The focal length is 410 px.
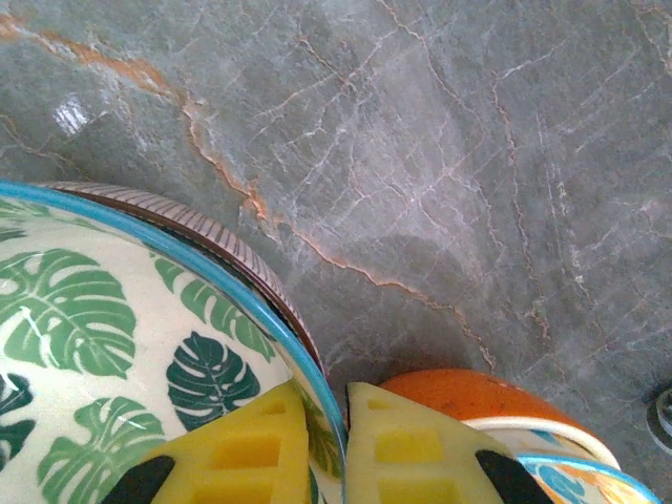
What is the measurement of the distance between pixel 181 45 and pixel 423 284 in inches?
4.54

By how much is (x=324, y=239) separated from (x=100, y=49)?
0.09 metres

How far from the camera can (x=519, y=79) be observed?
13.2 cm

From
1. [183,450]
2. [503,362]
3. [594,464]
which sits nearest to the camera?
[183,450]

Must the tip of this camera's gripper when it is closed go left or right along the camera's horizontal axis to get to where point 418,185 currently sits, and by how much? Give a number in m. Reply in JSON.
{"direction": "right", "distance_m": 0.029}

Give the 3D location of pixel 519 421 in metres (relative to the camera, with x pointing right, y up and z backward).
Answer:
(0.054, -0.049, -0.118)

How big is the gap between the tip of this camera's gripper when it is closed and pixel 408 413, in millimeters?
23

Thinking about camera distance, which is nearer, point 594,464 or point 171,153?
point 594,464

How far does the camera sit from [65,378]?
13.4 cm

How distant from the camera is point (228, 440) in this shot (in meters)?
0.07

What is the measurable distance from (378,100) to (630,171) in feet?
0.33

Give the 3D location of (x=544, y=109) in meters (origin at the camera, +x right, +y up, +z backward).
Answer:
(0.071, 0.048, -0.137)

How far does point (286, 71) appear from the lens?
12.3 centimetres

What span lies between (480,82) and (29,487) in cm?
19.4

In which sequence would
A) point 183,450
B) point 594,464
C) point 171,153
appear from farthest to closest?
point 171,153, point 594,464, point 183,450

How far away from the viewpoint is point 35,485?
132 millimetres

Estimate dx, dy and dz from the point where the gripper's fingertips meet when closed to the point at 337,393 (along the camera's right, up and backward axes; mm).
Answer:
(2, -26, -86)

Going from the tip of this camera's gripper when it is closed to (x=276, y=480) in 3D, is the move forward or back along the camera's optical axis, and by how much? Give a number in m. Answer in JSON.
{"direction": "back", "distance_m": 0.036}

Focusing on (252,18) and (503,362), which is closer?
(252,18)

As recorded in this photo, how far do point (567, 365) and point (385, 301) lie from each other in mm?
98

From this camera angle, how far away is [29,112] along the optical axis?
4.72 inches

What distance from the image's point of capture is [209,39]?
11.7cm

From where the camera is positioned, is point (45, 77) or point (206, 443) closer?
point (206, 443)

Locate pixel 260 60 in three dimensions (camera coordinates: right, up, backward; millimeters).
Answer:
(-21, 57, -121)

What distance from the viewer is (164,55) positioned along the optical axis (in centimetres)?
11.8

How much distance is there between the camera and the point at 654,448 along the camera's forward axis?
22.4 centimetres

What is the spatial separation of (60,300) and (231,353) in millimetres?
55
